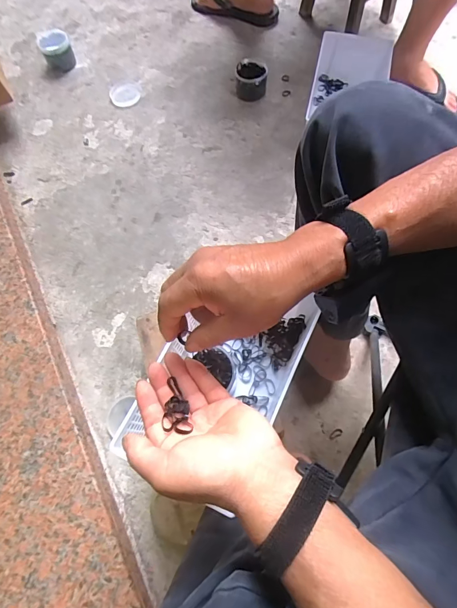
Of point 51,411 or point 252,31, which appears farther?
point 252,31

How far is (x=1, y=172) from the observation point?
0.91 m

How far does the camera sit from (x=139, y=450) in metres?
0.28

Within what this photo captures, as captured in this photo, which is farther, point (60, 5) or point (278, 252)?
point (60, 5)

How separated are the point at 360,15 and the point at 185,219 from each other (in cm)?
89.0

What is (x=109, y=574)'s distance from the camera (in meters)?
0.54

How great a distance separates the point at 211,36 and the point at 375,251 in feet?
3.53

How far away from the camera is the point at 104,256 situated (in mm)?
814

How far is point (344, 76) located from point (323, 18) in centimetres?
29.3

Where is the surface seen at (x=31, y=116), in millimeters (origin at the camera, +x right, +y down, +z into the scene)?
(-550, -523, 986)

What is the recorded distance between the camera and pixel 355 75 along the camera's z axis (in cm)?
96.5

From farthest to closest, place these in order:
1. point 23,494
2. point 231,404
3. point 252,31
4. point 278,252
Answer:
point 252,31, point 23,494, point 231,404, point 278,252

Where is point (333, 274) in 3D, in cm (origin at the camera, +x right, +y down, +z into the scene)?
(8.0, -2.3, 27.1)

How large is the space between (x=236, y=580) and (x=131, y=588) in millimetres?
402

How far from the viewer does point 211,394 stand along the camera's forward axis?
0.34 metres

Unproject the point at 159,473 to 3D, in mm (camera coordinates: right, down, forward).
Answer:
(-50, 124, 257)

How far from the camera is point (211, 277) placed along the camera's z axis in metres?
0.27

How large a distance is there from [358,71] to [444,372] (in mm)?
936

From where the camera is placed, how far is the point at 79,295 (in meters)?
0.78

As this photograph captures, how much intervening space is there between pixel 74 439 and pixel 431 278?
0.59m

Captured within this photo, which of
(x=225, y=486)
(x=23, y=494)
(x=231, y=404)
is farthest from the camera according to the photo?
(x=23, y=494)

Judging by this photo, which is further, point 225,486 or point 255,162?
point 255,162

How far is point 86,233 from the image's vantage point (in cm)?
83.8
